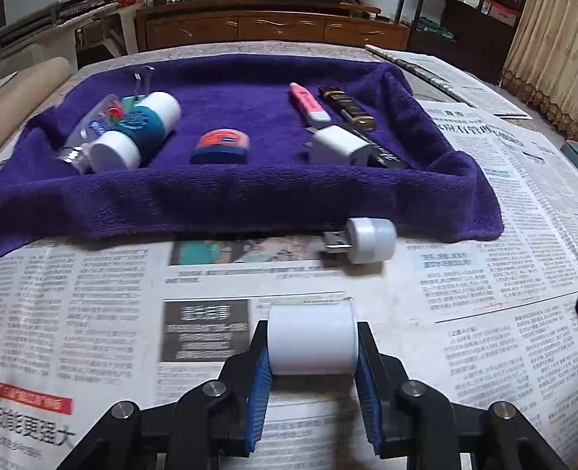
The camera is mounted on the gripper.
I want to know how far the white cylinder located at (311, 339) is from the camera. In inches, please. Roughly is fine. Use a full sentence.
The white cylinder located at (311, 339) appears at a camera distance of 4 inches.

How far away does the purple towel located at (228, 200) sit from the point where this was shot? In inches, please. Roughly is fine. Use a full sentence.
The camera is separated from the purple towel located at (228, 200) by 6 inches.

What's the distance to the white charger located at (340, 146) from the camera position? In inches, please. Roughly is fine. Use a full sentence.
The camera sees the white charger located at (340, 146) at a depth of 7 inches.

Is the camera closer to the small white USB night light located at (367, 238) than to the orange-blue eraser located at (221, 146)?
Yes

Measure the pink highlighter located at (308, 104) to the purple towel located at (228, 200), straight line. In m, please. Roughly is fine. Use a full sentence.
As the crow flies, the pink highlighter located at (308, 104) to the purple towel located at (228, 200) is 0.14 meters.

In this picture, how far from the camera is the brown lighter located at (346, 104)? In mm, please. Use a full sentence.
The brown lighter located at (346, 104) is at a depth of 253 millimeters.

